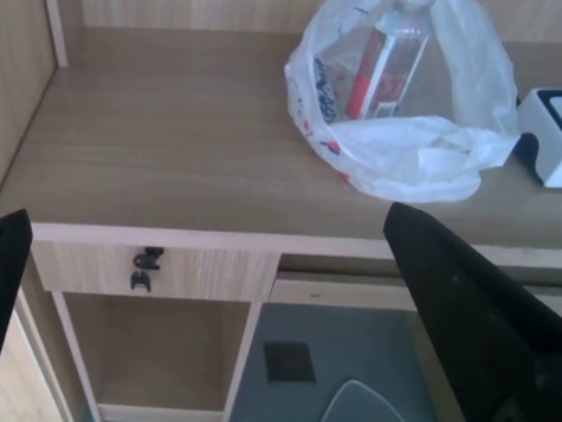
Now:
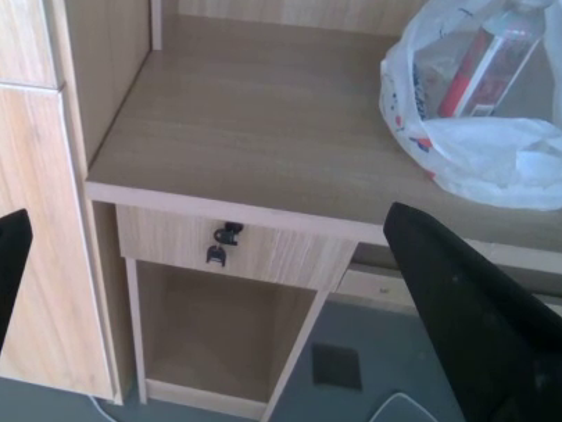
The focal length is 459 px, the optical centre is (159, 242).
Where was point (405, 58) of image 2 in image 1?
[306, 63]
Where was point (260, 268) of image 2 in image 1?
[188, 287]
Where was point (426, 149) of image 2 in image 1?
[337, 152]
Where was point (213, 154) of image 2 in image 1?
[127, 175]
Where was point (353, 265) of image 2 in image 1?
[280, 275]
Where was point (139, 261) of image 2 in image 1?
[65, 293]
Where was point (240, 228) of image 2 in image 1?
[161, 251]
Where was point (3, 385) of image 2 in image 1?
out of view
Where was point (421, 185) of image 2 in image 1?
[337, 188]
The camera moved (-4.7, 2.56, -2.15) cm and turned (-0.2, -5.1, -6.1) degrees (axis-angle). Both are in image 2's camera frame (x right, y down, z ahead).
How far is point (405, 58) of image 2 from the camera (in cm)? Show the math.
Match in image 1: (306, 63)
Lens distortion: small
Without the rotation = (306, 63) rotated by (0.2, 5.1, 6.1) degrees = (372, 74)
Shift in x = 372 - 405 = -33 px
Pixels from centre = 372 - 159 = 213 px
Depth = (focal length * move right - pixels from centre * move ahead) / shift = (459 * (-4.7) - 213 * (-2.15)) / (-33) = (-2157.3 - (-457.95)) / (-33) = -1699.35 / (-33) = 51.5 cm
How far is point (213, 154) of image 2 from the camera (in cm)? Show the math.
Match in image 1: (127, 175)
Lens distortion: small
Without the rotation = (127, 175) rotated by (0.2, 5.1, 6.1) degrees = (175, 173)
Shift in x = 175 - 213 = -38 px
Pixels from centre = 175 - 159 = 16 px
Depth = (focal length * move right - pixels from centre * move ahead) / shift = (459 * (-4.7) - 16 * (-2.15)) / (-38) = (-2157.3 - (-34.4)) / (-38) = -2122.9 / (-38) = 55.9 cm
